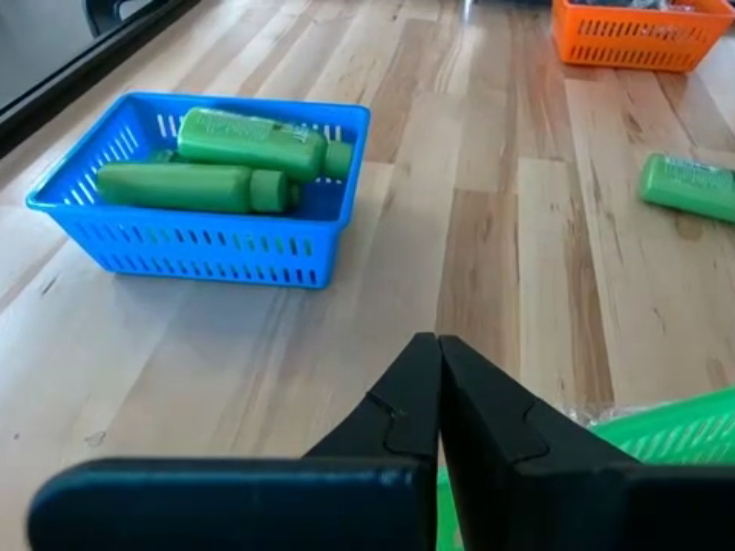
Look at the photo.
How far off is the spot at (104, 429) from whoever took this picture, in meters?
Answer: 0.223
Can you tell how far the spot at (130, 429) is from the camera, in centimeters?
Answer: 22.3
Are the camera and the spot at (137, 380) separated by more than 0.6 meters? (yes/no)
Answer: No.
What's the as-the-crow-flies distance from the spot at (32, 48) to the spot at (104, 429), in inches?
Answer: 120.5
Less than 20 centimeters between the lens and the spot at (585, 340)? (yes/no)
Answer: No.
